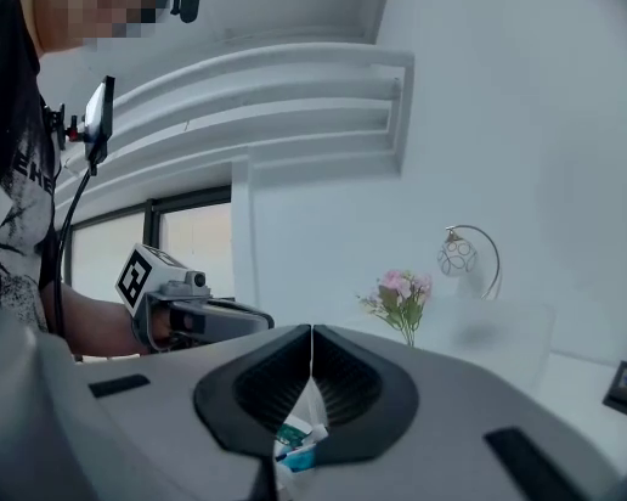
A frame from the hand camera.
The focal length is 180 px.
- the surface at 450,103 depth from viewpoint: 49 cm
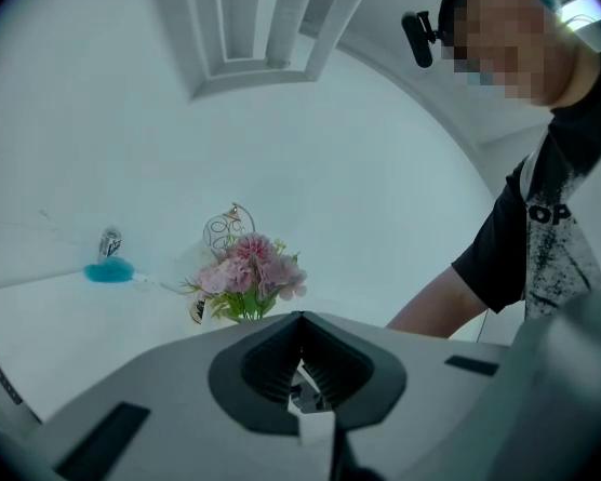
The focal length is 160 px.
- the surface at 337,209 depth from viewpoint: 73 cm
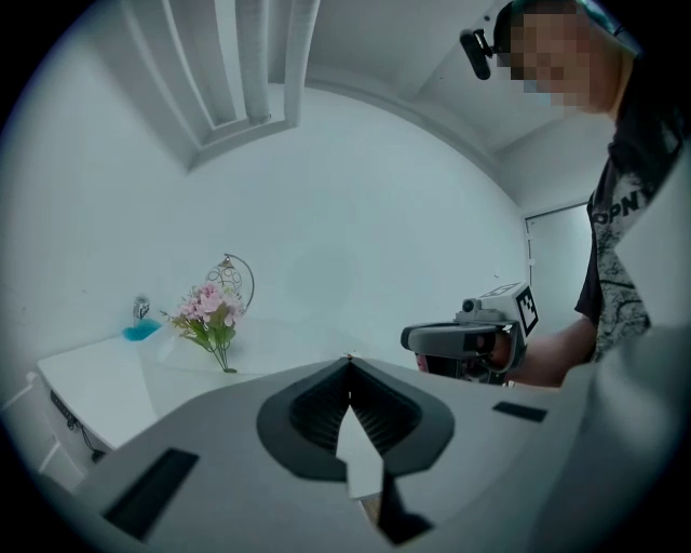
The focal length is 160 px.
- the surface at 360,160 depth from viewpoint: 84 cm
